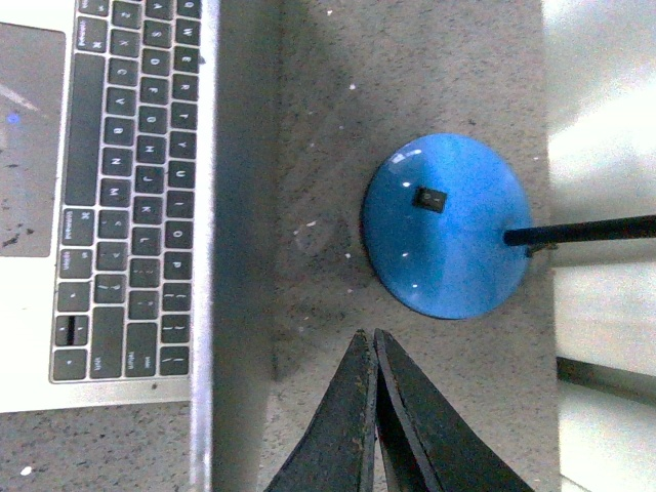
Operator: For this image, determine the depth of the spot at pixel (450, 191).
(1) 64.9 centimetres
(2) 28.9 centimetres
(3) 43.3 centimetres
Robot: (2)
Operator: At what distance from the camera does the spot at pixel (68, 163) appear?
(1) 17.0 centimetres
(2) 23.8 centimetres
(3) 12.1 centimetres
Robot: (2)
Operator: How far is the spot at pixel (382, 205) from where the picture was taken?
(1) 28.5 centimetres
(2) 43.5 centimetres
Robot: (1)
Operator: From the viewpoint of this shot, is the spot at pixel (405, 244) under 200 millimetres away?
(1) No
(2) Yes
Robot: (1)
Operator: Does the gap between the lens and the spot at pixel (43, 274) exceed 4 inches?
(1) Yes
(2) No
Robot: (1)
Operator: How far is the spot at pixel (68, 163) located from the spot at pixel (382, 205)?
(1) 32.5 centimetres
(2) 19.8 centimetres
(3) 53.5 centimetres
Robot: (2)
